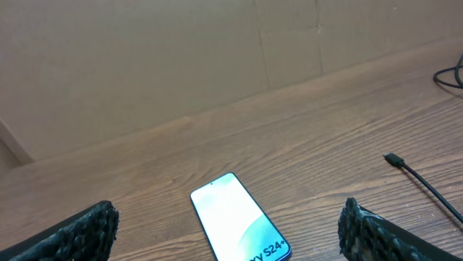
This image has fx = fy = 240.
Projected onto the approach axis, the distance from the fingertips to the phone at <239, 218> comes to 14.2 centimeters.
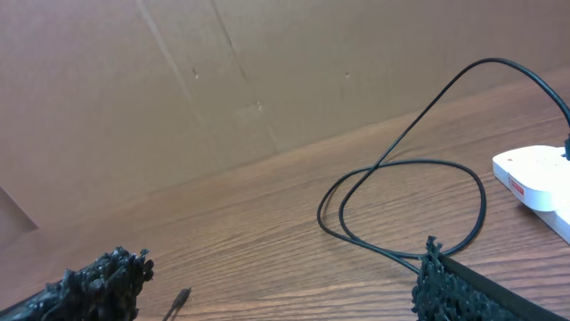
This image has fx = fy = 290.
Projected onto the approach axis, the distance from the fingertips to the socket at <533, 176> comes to 15.7 centimeters.
